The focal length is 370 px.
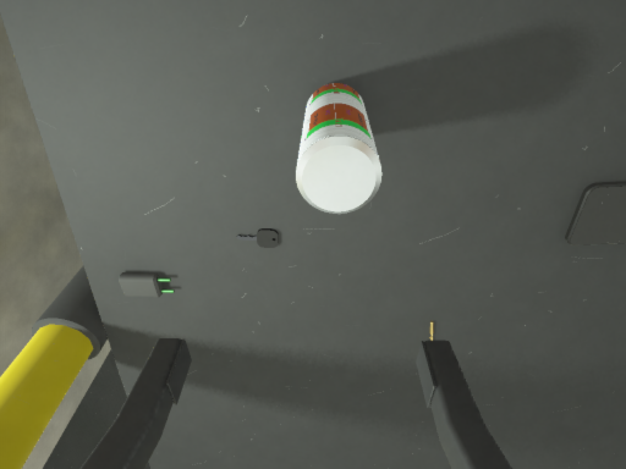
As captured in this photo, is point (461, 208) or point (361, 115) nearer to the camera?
point (361, 115)

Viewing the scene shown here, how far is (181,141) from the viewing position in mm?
355

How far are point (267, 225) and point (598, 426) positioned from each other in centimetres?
66.7

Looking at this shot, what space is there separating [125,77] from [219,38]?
0.093 meters

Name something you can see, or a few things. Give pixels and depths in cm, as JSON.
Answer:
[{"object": "key", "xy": [263, 237], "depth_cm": 41.3}, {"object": "can", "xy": [338, 152], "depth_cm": 21.4}, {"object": "plug", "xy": [143, 285], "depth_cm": 44.6}]

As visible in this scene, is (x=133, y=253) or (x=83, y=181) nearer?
(x=83, y=181)

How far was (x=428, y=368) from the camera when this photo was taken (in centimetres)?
11.2

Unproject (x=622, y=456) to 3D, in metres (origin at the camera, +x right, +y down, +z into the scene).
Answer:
(0.571, 0.409, 0.680)

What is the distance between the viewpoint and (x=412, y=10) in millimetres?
287

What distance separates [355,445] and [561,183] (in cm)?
57.3

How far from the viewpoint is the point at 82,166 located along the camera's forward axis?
0.374 metres

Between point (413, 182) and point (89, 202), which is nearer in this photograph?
point (413, 182)

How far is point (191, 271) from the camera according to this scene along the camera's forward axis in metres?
0.451

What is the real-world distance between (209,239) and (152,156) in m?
0.109

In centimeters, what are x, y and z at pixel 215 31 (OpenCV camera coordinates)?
(-7.9, -16.5, 29.9)

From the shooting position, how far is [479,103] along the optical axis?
32.5cm

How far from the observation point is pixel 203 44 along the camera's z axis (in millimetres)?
305

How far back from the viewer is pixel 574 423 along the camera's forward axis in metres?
0.621
